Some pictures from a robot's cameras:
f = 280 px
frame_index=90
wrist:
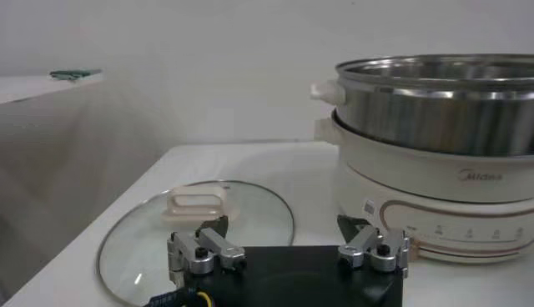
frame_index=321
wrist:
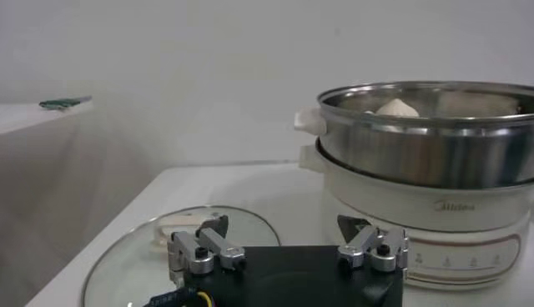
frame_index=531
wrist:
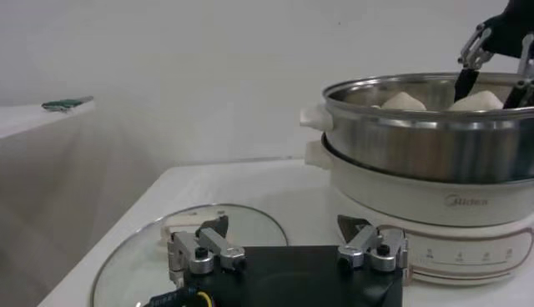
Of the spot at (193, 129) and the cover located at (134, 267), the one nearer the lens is the cover located at (134, 267).
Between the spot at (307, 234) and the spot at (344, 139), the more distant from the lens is the spot at (307, 234).
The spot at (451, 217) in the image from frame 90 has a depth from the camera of 29.2 cm.
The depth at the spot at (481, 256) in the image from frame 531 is 29.4 cm.
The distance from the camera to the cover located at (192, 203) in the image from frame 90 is 40.6 cm.
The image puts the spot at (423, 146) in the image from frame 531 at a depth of 26.6 cm.
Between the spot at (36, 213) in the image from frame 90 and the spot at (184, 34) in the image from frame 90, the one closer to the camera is the spot at (184, 34) in the image from frame 90.
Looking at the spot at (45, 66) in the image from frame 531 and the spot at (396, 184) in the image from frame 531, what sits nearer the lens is the spot at (396, 184) in the image from frame 531.
